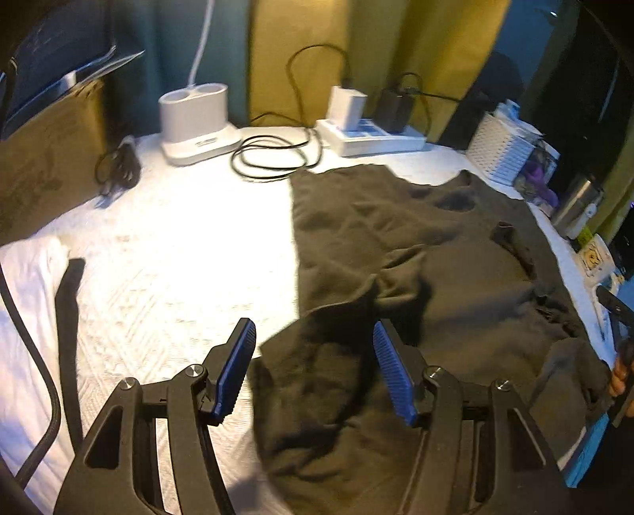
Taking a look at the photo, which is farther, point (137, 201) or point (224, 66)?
point (224, 66)

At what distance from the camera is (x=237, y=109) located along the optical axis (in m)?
0.289

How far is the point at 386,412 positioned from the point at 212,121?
0.353m

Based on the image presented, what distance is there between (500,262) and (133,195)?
1.382 feet

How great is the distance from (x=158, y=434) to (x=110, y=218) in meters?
0.202

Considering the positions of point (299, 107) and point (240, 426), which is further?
point (299, 107)

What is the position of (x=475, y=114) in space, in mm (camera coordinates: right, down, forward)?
(306, -286, 331)

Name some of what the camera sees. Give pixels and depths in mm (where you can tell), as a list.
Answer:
- dark brown T-shirt (447, 269): 210 mm
- cardboard box (44, 166)
- white textured cloth (166, 260): 169 mm

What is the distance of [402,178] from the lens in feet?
0.975

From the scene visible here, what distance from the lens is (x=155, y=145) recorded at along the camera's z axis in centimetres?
25.5

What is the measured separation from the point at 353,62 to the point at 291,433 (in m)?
0.398

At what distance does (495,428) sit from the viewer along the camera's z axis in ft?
0.146

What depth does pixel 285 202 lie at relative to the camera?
22.7 cm

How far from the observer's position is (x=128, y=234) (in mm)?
173

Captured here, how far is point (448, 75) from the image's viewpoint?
10.24 inches

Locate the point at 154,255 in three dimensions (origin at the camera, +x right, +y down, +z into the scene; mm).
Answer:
(-132, -6, 169)

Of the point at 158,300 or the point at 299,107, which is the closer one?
the point at 158,300

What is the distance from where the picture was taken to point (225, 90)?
240 mm
